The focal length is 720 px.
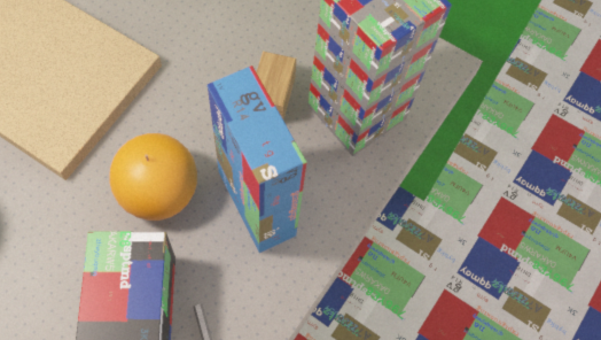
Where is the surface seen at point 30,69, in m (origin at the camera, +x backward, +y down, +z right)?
(-0.715, -0.103, -0.279)

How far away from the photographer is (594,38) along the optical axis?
5.884 feet

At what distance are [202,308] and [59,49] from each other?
309 mm

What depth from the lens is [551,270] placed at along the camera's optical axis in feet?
5.107

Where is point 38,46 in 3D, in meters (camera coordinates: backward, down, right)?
(-0.726, -0.129, -0.275)

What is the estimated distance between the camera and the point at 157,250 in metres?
0.592

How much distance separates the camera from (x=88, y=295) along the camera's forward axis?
1.883ft

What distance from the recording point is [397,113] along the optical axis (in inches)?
27.51

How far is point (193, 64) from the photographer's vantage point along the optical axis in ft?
2.464

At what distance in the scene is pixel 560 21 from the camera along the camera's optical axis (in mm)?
1809

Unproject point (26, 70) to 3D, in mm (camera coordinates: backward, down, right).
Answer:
(-714, -102, -282)

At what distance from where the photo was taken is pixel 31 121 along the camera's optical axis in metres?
0.692

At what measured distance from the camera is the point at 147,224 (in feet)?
2.228
